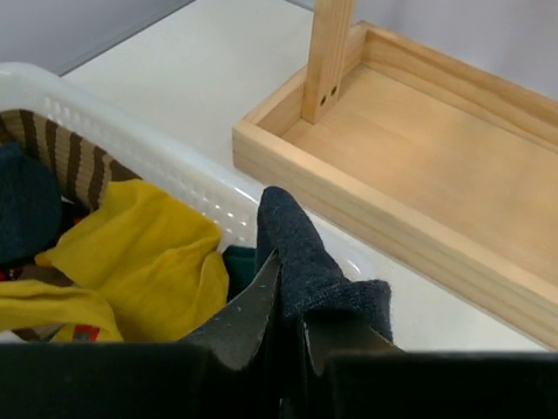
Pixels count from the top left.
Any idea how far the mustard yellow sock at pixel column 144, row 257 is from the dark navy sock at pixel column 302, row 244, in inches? 7.4 in
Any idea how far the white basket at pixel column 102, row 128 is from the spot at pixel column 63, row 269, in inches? 4.0 in
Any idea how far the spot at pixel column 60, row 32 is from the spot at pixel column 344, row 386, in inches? 25.4 in
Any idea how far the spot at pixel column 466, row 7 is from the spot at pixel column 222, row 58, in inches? 11.8 in
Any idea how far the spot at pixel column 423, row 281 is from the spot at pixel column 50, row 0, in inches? 20.5 in
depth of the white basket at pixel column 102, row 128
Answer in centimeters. 33.2 cm
